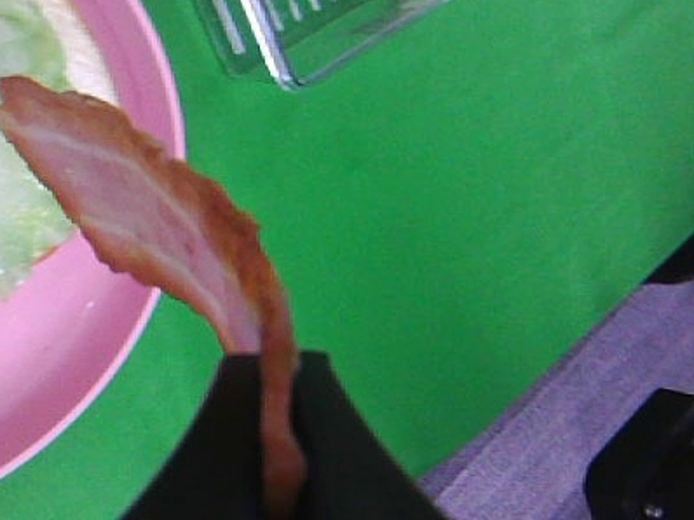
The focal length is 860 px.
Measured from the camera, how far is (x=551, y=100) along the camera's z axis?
477mm

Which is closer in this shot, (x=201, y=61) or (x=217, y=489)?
(x=217, y=489)

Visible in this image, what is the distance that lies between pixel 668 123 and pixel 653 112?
18 millimetres

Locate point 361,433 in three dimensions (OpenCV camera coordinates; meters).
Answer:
(0.001, 0.019, 0.096)

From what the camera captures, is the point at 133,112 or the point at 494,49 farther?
the point at 494,49

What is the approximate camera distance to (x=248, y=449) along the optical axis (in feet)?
0.300

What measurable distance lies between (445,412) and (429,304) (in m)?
0.058

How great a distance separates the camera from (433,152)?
426mm

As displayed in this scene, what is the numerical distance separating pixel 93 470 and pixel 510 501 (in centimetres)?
146.1

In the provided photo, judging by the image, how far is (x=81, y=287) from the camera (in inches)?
12.02

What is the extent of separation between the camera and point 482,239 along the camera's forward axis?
1.493 ft

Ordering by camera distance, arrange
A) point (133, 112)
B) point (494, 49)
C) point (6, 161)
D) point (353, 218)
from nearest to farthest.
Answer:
point (6, 161) → point (133, 112) → point (353, 218) → point (494, 49)

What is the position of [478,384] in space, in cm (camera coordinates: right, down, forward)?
(6.8, 6.4, 46.6)

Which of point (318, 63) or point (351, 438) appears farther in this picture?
point (318, 63)

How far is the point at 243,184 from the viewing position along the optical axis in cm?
35.6

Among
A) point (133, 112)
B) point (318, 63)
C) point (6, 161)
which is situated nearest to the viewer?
point (6, 161)

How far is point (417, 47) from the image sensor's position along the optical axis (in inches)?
16.17

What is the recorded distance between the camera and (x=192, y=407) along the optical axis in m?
0.353

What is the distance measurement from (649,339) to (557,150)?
1534 millimetres

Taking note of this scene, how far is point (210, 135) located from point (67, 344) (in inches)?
3.96

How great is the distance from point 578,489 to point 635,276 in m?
1.375

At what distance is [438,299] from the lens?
439 millimetres

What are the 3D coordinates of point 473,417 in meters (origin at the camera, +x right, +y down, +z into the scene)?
(0.065, 0.081, 0.466)
